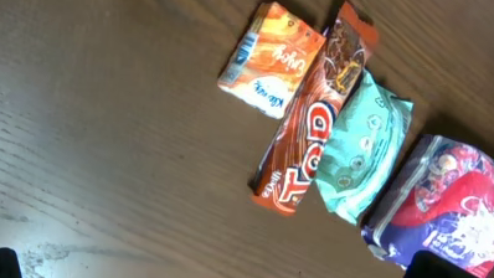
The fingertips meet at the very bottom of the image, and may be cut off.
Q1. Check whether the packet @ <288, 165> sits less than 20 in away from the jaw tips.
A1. yes

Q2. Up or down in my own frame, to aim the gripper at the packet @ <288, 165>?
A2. down

